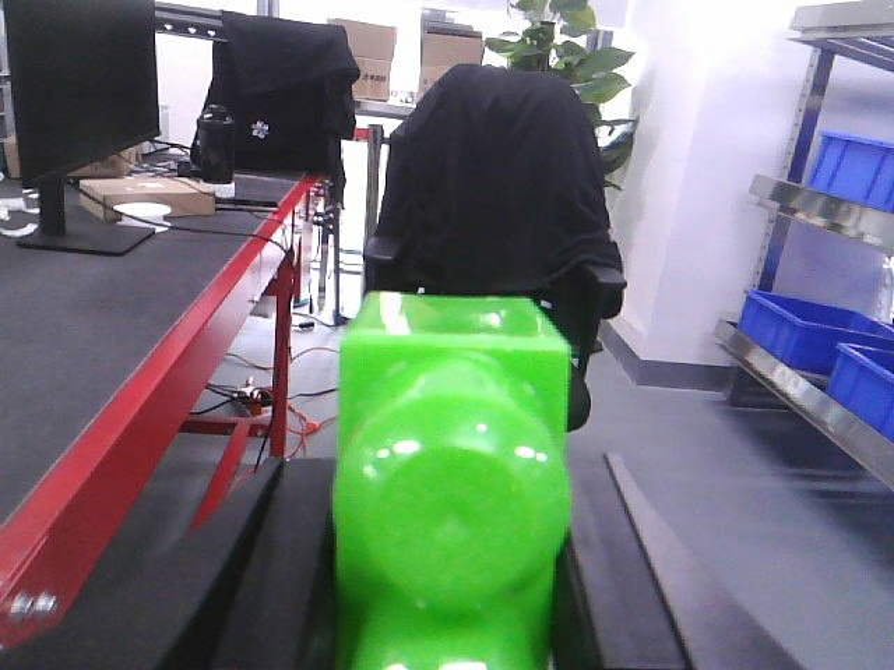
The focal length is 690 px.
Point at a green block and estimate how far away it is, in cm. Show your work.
Pixel: (454, 492)
Edges: (335, 481), (567, 481)
Size in the image = 567 − 335 = 232 px
Actual size ≈ 2.9 cm
Distance from the camera = focal length × actual size / size in the image = 690 × 2.9 / 232 = 8.6 cm
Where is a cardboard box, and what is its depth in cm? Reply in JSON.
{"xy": [190, 198], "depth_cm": 149.3}
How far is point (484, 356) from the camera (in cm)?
9.6
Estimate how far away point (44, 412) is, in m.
0.72
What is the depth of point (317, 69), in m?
2.00
